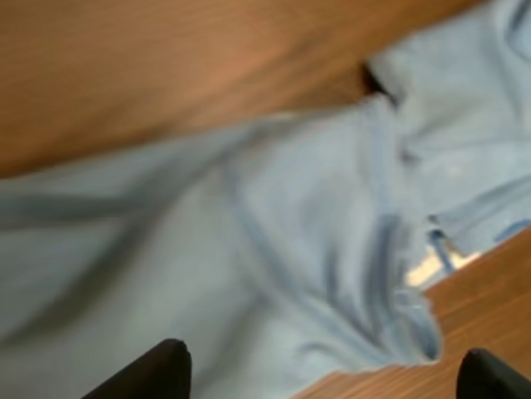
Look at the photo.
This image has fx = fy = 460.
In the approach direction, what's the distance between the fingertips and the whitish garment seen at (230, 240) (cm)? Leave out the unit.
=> 14.1
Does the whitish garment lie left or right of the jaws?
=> left
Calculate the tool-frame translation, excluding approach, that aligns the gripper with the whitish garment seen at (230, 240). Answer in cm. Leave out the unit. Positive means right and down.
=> [-5.1, 5.5]
